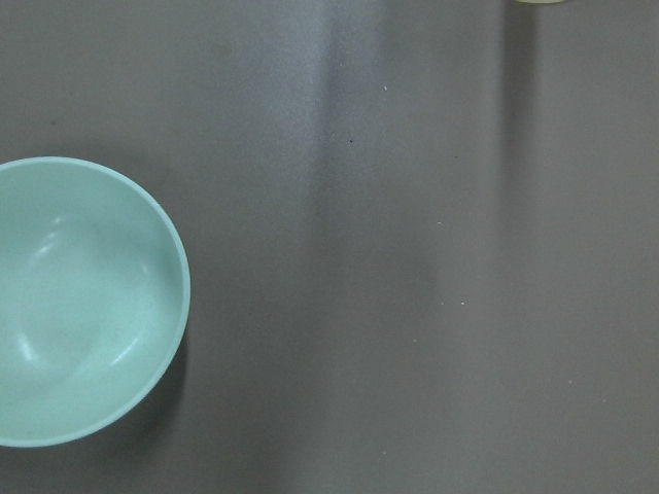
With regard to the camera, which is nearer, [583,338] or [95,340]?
[95,340]

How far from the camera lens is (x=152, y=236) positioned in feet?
0.837

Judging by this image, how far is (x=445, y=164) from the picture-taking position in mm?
312

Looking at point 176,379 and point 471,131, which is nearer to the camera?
point 176,379

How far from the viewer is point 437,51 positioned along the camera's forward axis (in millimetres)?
324

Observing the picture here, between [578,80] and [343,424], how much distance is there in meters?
0.279

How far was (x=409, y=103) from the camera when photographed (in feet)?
1.037

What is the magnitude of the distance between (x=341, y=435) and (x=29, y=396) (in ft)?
0.556

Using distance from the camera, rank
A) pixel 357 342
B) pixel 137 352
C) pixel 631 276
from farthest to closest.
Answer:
1. pixel 631 276
2. pixel 357 342
3. pixel 137 352

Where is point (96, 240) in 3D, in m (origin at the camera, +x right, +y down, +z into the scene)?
(-0.136, -0.003, 0.276)

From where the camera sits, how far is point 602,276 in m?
0.309

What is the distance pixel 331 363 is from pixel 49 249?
175mm

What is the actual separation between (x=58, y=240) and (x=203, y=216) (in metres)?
0.082

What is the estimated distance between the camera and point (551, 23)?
1.101 feet

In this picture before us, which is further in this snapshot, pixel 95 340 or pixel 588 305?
pixel 588 305

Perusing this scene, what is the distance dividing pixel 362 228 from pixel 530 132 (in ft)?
0.439

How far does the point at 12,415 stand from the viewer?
0.753ft

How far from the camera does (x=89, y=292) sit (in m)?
0.274

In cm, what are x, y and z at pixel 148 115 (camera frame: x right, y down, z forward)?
(-11.4, -8.1, 29.9)

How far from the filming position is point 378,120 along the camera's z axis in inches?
12.29

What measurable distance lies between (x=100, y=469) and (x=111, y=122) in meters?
0.204

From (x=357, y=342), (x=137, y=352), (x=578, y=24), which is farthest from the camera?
(x=578, y=24)

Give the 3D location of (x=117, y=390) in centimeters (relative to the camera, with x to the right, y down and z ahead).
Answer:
(-10.9, 7.4, 24.3)
